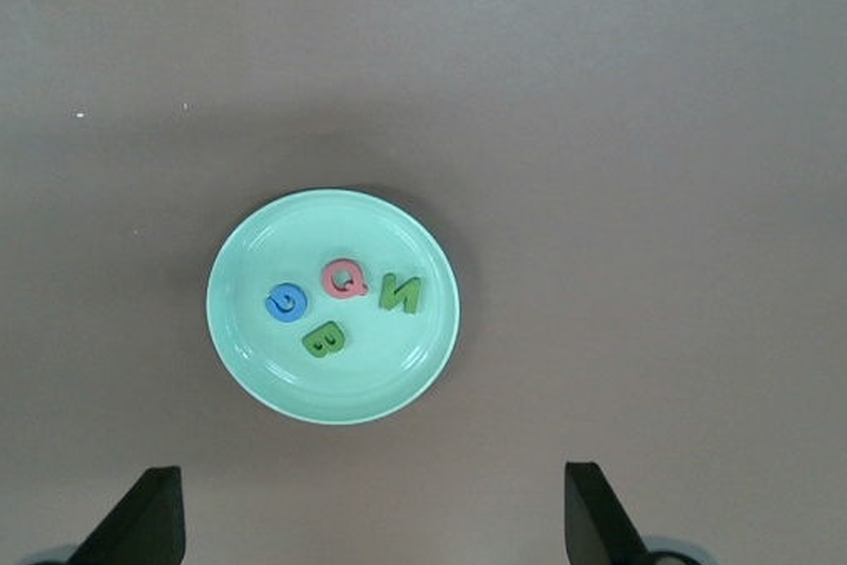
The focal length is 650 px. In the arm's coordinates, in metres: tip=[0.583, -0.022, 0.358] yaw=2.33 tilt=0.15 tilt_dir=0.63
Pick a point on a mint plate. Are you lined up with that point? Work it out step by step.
Mint plate: at (263, 346)
Spot straight below the gripper: (406, 196)
Offset right in the picture ≈ -0.121 m
Offset up in the picture ≈ -0.125 m
Picture right, in the arm's axes = (cos(yaw), sin(yaw)) = (cos(2.33), sin(2.33)) = (-0.688, 0.725)
Picture up, in the arm's axes = (-sin(yaw), cos(yaw)) = (-0.725, -0.688)
Move = offset right × picture right + offset up × picture up = -0.121 × (-0.688, 0.725) + (-0.125) × (-0.725, -0.688) = (0.174, -0.002) m
Target = tip + move = (0.583, -0.022) + (0.174, -0.002) = (0.757, -0.024) m
Length of the move = √(0.174² + (-0.002)²) = 0.174 m
Lined up (within 0.02 m)? 0.174 ≥ 0.02, so no
